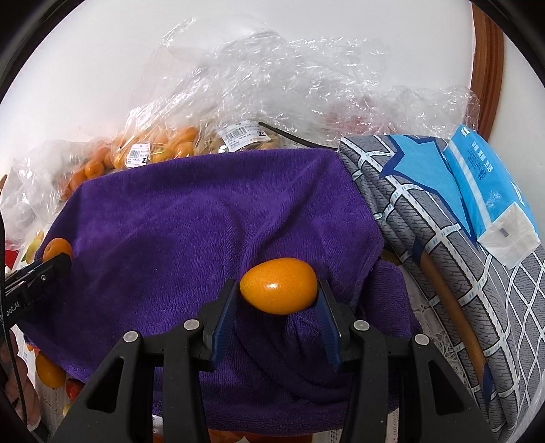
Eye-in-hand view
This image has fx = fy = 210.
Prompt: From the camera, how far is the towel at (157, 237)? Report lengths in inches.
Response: 6.4 inches

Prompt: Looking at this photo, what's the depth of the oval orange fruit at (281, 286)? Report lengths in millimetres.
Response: 98 millimetres

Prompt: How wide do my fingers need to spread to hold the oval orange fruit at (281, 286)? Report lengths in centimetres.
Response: 4.0 centimetres

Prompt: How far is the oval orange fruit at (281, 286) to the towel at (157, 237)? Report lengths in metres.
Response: 0.126 metres

